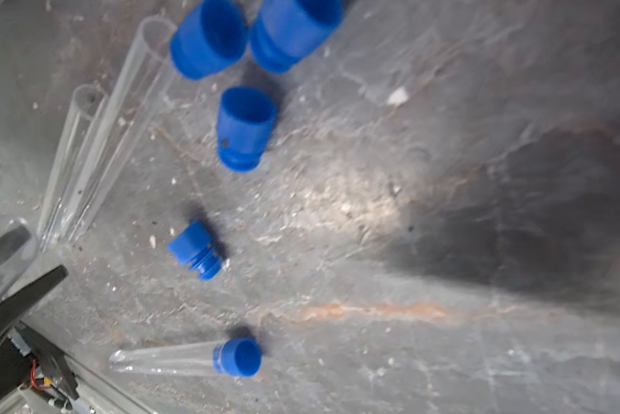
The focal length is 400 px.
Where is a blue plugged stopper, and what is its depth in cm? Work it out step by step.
Position in the image: (209, 43)
Edges: (179, 71), (240, 10)
Apparent size = sqrt((240 - 179)^2 + (71 - 10)^2) = 86 px
Real size: about 2.2 cm
Distance = focal length * real size / apparent size = 400 * 2.2 / 86 = 10.2 cm
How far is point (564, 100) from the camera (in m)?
0.07
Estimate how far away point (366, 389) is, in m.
0.15
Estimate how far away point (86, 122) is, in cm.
17.9
